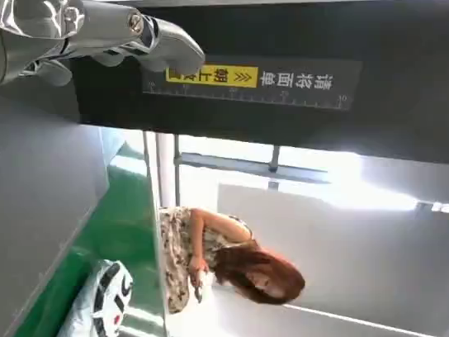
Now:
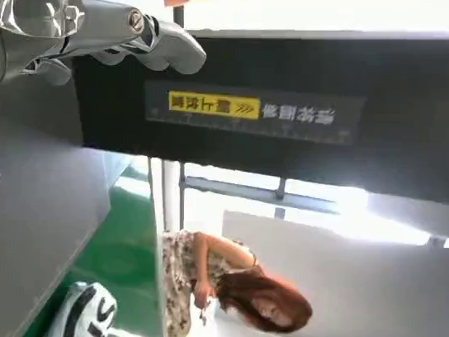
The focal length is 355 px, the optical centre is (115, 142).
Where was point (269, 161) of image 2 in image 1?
[266, 129]
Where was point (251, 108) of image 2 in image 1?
[249, 77]
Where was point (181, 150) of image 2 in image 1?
[177, 122]
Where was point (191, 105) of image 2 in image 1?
[189, 76]
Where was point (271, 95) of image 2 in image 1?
[269, 62]
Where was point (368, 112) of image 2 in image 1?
[366, 76]
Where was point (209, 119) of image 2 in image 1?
[206, 89]
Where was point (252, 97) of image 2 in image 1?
[250, 66]
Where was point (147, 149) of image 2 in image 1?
[143, 122]
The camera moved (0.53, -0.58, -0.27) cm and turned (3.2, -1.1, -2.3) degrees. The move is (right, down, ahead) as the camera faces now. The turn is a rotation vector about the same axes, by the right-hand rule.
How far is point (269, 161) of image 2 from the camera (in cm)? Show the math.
In image 1: (266, 129)
Lens distortion: small
Corrected for the turn = (266, 129) rotated by (-3.2, 1.1, 2.3) degrees = (274, 155)
Disparity in y = 155 - 161 = -6 px, too small to triangulate
Depth by eye ~ 36.3 cm
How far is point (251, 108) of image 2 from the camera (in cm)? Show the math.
In image 1: (249, 77)
Lens distortion: small
Corrected for the turn = (249, 77) rotated by (-3.2, 1.1, 2.3) degrees = (258, 102)
Disparity in x = 258 - 251 = 7 px, too small to triangulate
Depth by eye ~ 34.8 cm
